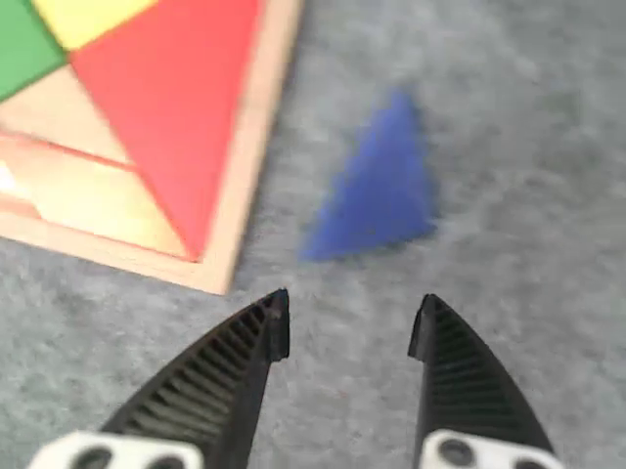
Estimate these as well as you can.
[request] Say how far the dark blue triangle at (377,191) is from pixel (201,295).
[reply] about 7.3 cm
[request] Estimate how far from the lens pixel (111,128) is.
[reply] about 13.6 cm
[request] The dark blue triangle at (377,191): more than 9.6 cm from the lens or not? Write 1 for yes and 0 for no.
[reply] 1
